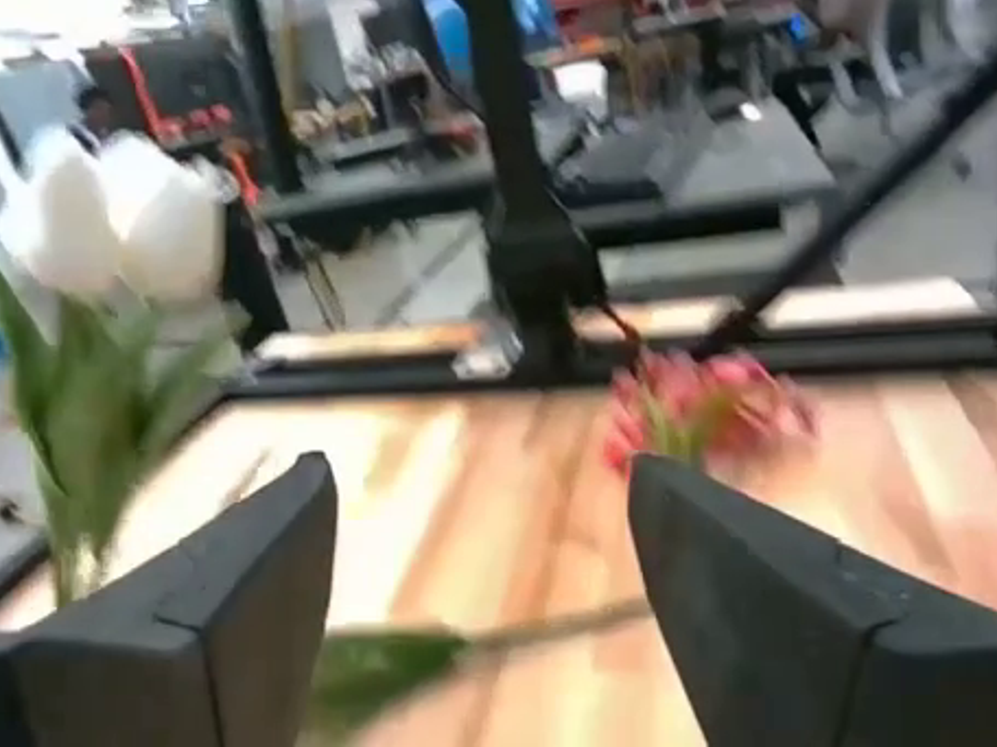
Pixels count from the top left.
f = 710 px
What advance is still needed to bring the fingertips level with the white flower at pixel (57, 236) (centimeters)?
About 10.3cm, forward only.
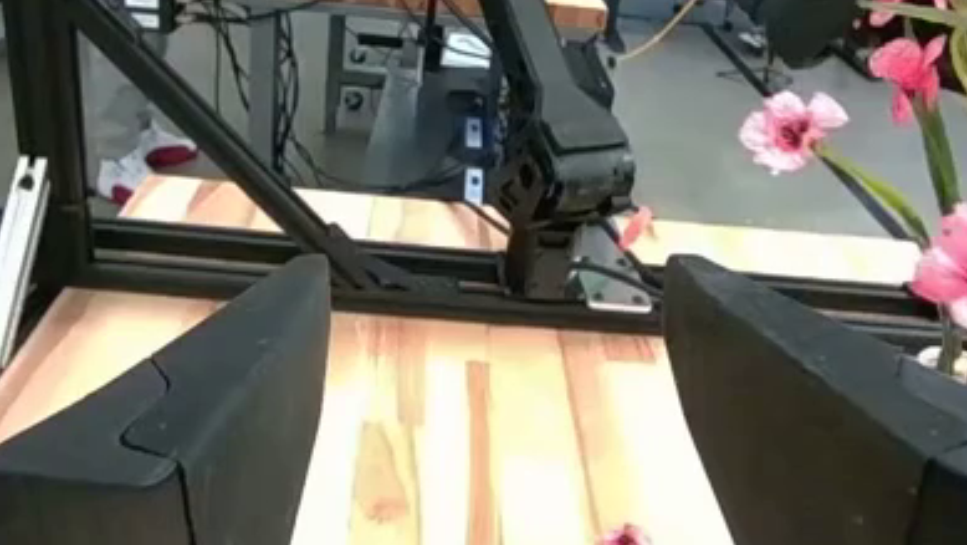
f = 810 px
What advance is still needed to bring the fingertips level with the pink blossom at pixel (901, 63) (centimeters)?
About 18.2cm, forward only.
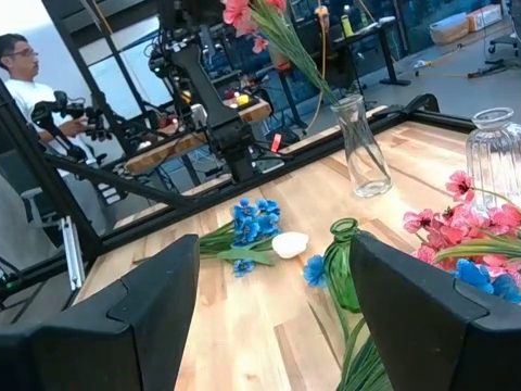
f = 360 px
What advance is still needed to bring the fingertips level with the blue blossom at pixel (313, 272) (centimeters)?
About 20.9cm, forward only.
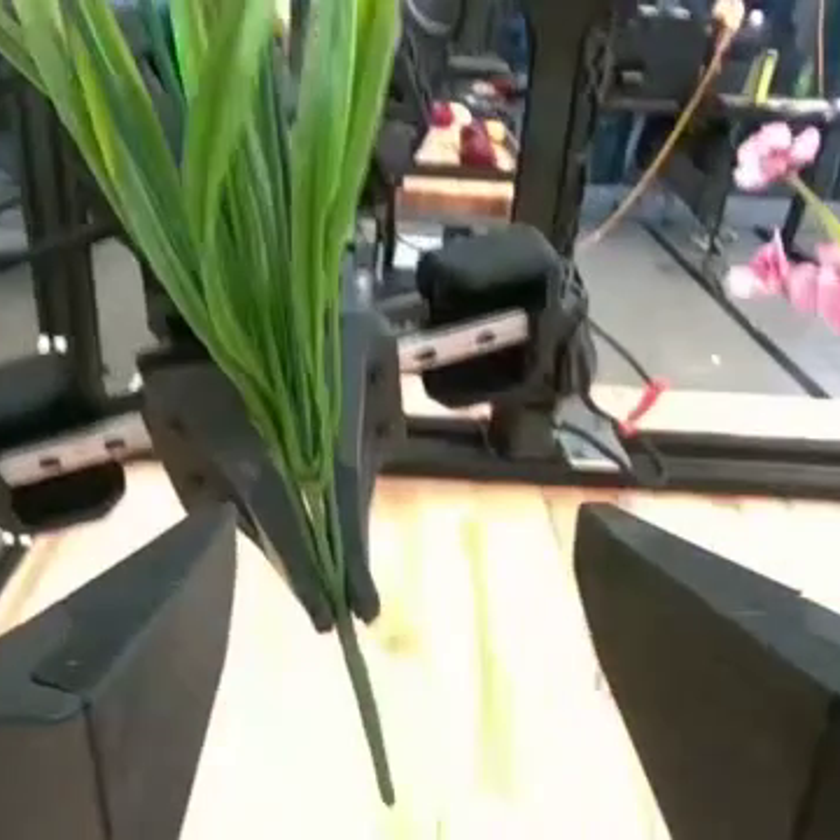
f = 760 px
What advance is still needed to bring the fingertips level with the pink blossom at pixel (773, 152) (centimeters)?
About 26.5cm, forward only.
